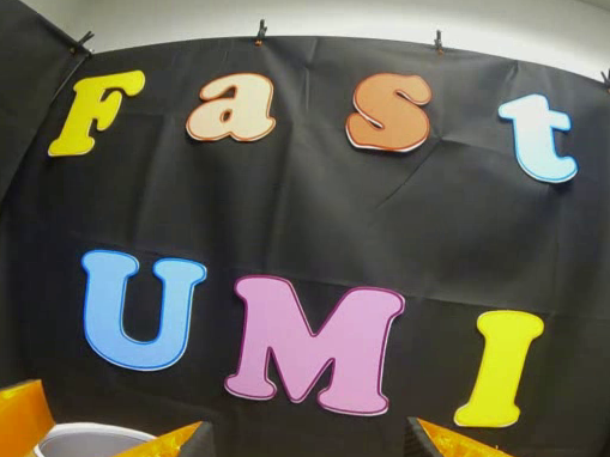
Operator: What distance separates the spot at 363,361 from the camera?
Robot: 23.0 inches
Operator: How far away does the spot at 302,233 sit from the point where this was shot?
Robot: 25.2 inches
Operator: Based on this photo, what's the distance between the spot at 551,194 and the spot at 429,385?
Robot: 17.0 inches
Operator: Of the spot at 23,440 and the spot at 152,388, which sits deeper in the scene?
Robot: the spot at 152,388
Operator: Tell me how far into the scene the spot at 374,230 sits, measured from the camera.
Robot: 24.7 inches
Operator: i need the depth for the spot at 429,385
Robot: 22.2 inches
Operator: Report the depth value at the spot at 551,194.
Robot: 23.7 inches
